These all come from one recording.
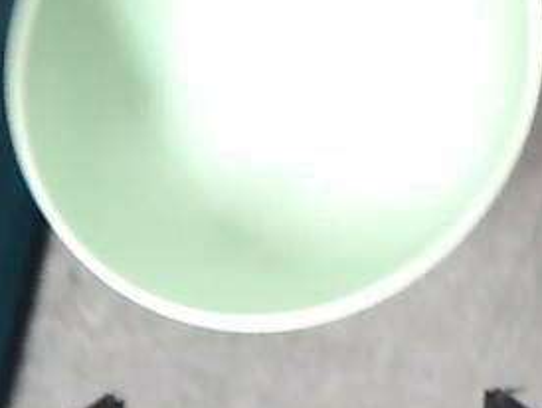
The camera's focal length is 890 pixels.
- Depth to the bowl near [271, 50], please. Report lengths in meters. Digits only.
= 0.279
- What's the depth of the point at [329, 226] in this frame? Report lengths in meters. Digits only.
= 0.258
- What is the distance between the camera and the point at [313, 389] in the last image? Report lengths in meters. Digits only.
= 0.260
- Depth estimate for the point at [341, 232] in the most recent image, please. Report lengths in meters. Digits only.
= 0.252
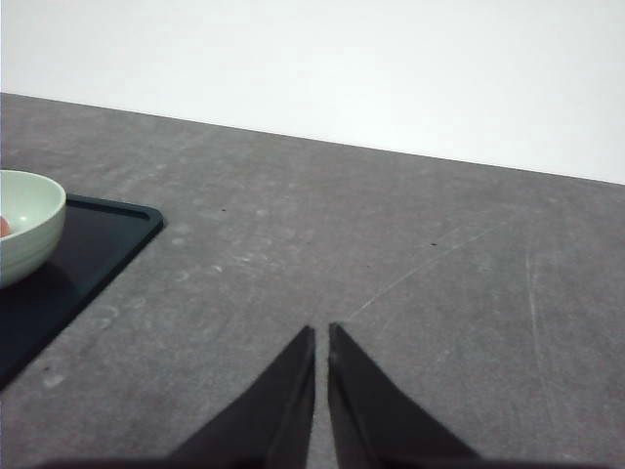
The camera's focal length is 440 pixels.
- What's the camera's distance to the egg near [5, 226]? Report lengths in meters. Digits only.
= 0.345
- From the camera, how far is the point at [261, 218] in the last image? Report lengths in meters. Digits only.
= 0.470
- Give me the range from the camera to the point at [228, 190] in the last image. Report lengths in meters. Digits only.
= 0.519
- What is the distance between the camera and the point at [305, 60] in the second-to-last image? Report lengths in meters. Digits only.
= 0.276
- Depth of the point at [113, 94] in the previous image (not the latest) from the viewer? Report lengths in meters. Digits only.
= 0.267
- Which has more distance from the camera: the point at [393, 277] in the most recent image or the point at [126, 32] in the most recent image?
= point at [126, 32] in the most recent image
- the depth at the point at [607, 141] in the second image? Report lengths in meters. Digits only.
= 0.670
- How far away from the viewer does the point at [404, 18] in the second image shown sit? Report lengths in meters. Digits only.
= 0.626
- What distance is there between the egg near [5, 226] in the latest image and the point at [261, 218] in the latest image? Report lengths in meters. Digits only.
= 0.221
